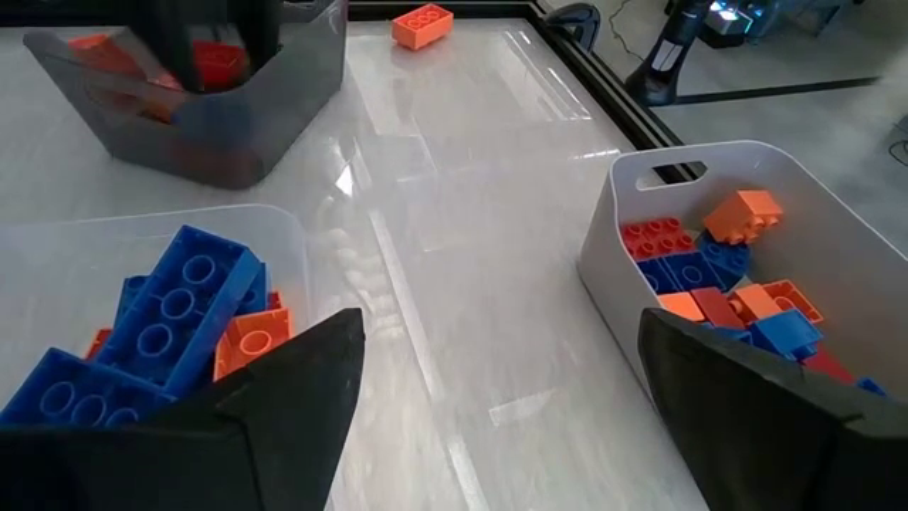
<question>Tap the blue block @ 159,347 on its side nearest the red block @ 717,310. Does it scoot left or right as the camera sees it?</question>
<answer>left</answer>
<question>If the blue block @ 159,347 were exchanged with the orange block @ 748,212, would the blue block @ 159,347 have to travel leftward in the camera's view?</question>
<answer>no</answer>
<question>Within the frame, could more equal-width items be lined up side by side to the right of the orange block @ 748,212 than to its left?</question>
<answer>no</answer>
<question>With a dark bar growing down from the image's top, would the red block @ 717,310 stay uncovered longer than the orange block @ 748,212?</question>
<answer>yes</answer>
